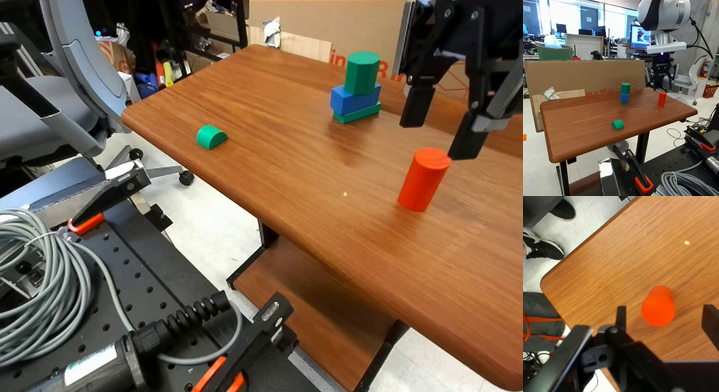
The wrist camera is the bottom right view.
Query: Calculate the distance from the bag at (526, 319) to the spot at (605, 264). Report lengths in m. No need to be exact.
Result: 0.87 m or so.
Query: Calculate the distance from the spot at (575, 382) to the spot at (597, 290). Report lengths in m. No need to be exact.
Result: 0.17 m or so.
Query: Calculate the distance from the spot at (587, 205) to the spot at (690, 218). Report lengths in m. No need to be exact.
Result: 0.88 m or so.
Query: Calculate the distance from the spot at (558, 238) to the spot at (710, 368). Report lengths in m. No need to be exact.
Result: 1.09 m or so.
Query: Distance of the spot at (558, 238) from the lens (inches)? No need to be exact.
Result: The depth is 42 in.
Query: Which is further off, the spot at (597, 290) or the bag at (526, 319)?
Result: The bag at (526, 319) is further away.
